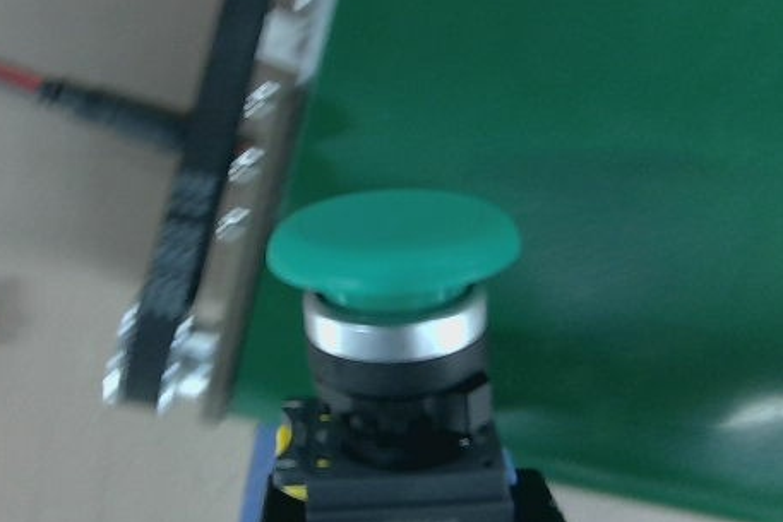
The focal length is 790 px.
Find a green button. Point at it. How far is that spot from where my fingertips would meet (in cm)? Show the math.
Where the fingertips would meet: pixel (402, 518), depth ~ 16.0 cm
Green button: pixel (379, 252), depth ~ 13.7 cm
Forward = object depth - fingertip depth = 13.7 - 16.0 = -2.3 cm
Right of the fingertips ~ -0.6 cm
Down from the fingertips ~ -5.4 cm
Distance = sqrt(forward**2 + right**2 + down**2) = sqrt((-2.3)**2 + (-0.6)**2 + (-5.4)**2) = 5.9 cm
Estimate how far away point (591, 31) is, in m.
0.170
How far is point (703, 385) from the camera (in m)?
0.182
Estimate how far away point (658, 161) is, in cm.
17.4
